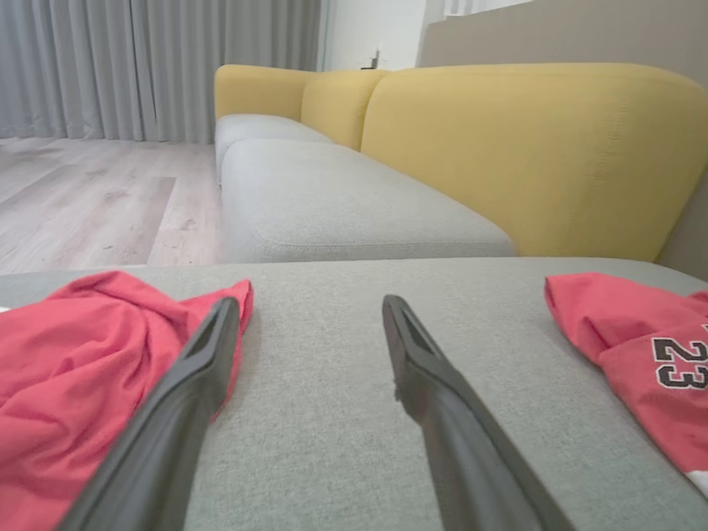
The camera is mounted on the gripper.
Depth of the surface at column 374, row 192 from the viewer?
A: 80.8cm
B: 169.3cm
A
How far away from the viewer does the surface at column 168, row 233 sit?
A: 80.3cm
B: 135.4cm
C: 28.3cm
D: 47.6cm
B
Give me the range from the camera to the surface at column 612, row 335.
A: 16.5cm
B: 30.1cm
B
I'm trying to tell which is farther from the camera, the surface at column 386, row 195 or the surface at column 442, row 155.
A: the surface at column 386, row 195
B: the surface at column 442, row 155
B
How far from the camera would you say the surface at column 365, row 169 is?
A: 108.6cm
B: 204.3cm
A
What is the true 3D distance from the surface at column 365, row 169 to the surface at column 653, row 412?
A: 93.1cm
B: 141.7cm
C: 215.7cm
A
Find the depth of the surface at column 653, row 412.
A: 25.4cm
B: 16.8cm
A
